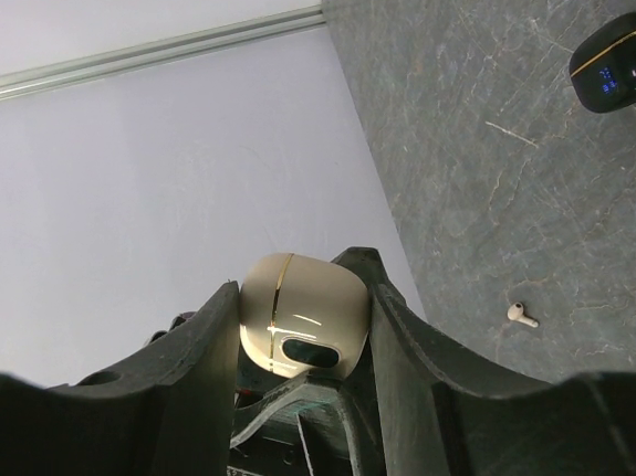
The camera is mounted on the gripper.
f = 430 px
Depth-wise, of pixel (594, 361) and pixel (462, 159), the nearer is pixel (594, 361).
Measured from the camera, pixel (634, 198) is 267 millimetres away.
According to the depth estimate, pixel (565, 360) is 383 millimetres from the camera.
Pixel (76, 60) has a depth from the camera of 751 millimetres.
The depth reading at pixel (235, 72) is 808 millimetres.
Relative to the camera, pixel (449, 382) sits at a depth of 67 millimetres.
